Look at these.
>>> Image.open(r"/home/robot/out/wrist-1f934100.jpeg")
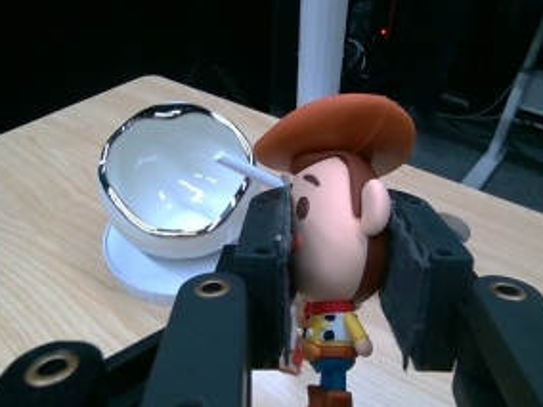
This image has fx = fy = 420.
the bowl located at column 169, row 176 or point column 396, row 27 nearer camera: the bowl located at column 169, row 176
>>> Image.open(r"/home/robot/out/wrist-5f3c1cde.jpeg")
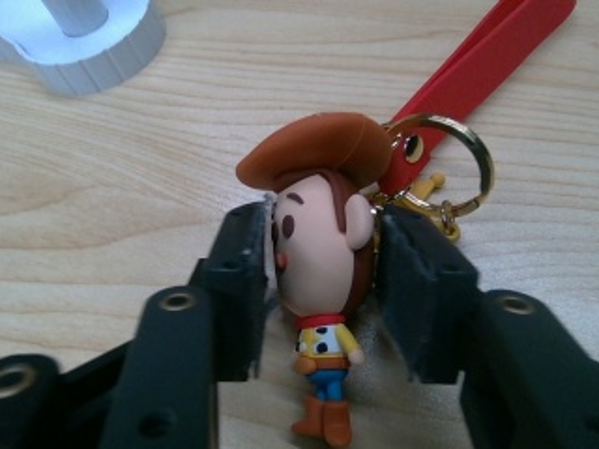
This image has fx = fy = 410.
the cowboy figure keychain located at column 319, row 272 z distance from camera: 3.2 in
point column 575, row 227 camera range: 4.4 in
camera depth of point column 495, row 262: 4.4 in
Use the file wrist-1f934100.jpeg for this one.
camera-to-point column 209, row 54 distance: 60.7 in
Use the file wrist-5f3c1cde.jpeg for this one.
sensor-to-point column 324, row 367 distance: 3.1 in
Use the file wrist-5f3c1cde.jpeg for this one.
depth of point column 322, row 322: 3.3 in
